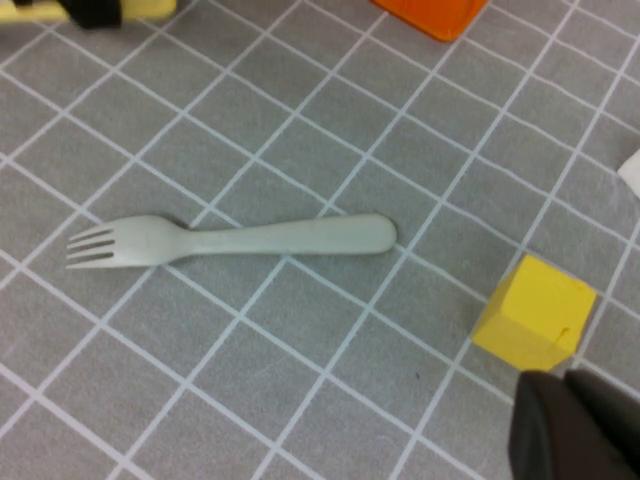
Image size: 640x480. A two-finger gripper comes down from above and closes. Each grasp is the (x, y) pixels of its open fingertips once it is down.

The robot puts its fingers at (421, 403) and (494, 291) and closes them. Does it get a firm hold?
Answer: No

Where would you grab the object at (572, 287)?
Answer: [[466, 292], [578, 355]]

